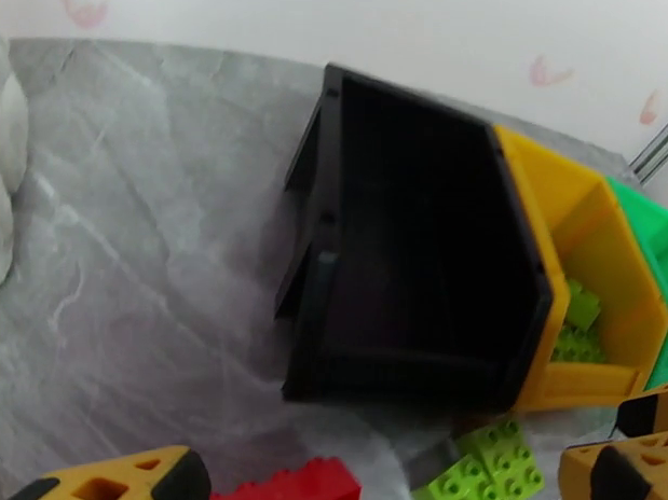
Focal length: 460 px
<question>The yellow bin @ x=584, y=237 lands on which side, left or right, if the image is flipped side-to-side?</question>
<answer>Left.</answer>
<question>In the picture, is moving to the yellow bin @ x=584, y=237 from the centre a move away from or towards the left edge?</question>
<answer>Away from.</answer>
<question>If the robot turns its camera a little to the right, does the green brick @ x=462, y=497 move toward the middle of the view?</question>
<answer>Yes.</answer>
